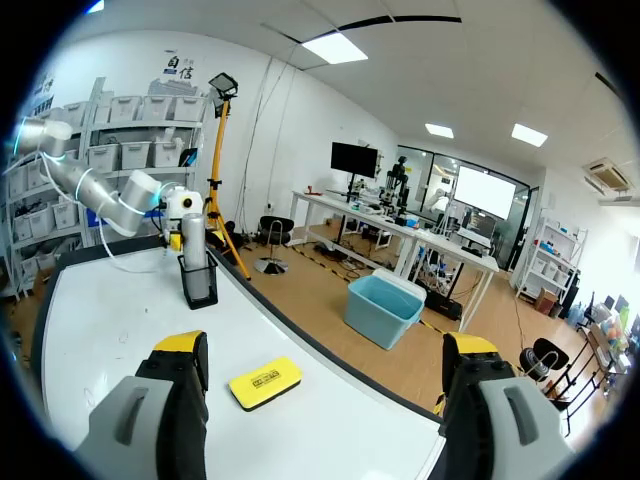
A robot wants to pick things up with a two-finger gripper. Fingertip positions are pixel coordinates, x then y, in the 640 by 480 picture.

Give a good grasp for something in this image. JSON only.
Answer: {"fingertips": [[253, 368], [282, 406]]}

